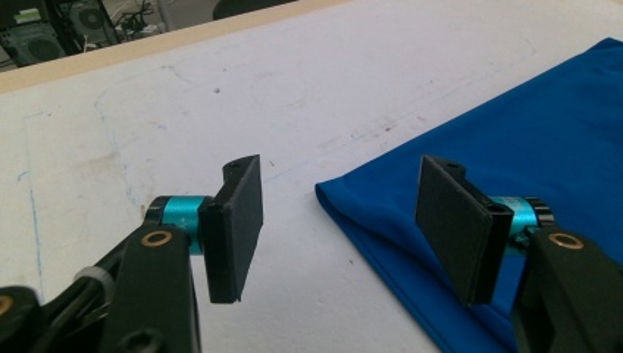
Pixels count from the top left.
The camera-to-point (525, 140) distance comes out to 24 cm.
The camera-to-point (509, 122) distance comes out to 25 cm.
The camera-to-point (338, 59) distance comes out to 32 cm.
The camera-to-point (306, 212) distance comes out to 20 cm.
